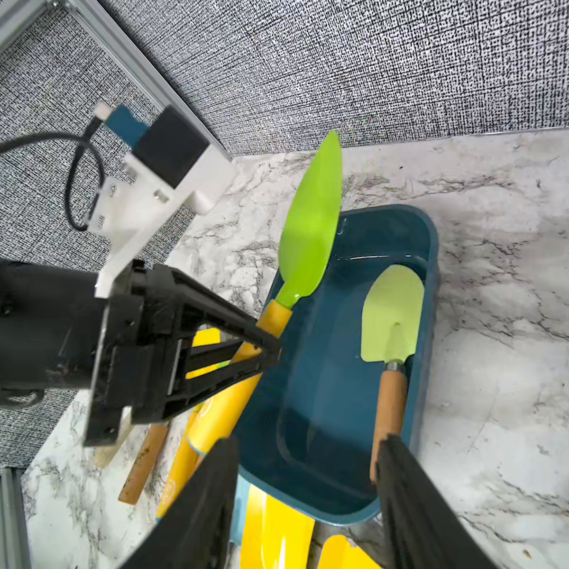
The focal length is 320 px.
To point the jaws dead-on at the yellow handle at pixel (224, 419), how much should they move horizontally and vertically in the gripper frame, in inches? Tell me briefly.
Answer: You'd move 2.1 in left and 3.1 in down.
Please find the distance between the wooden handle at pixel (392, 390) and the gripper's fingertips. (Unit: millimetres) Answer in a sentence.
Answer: Measured from the fingertips, the wooden handle at pixel (392, 390) is 188 mm away.
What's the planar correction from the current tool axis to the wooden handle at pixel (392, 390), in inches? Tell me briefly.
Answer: Move 2.8 in right and 4.3 in down.
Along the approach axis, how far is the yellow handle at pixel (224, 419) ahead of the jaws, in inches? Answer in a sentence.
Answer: Counting only the direction the gripper points, the yellow handle at pixel (224, 419) is ahead of the jaw tips by 3.2 in.
